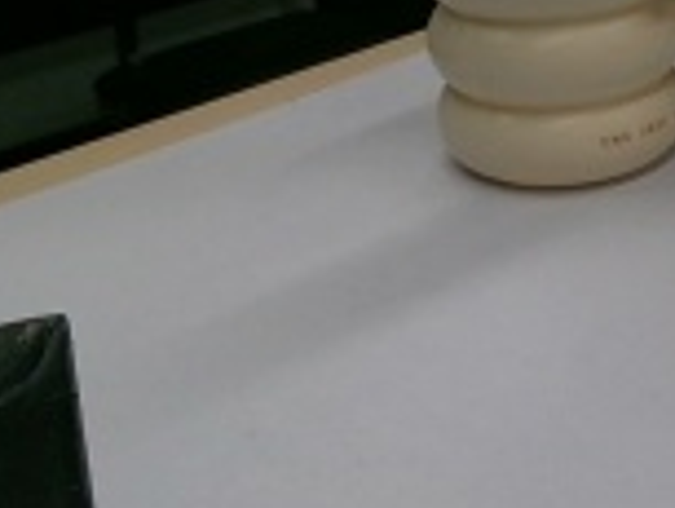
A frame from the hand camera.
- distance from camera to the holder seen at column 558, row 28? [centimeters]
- 34 centimeters
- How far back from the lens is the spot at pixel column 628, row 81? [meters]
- 0.35 meters
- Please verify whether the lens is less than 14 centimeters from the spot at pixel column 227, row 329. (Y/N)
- N
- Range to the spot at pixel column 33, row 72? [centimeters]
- 169 centimeters
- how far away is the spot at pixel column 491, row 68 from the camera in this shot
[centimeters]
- 36 centimeters
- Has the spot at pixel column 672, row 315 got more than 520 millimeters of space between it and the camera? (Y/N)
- N
